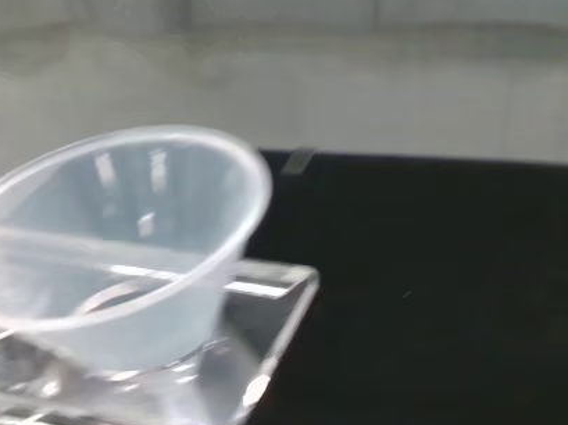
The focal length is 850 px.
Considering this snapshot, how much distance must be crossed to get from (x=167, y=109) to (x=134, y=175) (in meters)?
0.956

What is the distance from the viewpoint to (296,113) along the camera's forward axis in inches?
45.12

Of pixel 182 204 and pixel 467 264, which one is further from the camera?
pixel 467 264

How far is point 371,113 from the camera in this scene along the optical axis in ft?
3.667

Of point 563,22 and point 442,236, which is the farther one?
point 563,22

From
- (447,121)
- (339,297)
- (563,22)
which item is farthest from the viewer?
(447,121)

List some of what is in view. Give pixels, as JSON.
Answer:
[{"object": "transparent funnel stand", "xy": [252, 352]}]

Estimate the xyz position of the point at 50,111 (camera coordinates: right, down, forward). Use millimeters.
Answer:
(-331, -143, 1210)

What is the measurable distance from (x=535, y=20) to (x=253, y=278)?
80.2 centimetres

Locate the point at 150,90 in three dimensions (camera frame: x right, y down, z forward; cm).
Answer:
(-18.4, -16.8, 117.2)

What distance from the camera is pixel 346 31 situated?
1043mm

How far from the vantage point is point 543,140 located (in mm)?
1089

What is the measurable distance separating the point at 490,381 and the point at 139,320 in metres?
0.319

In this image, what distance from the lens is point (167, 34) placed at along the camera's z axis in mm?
1097

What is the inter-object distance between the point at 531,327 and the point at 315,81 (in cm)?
64.7

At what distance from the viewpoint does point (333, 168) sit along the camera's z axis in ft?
2.363

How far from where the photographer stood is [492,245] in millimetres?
595

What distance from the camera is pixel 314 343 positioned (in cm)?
52.1
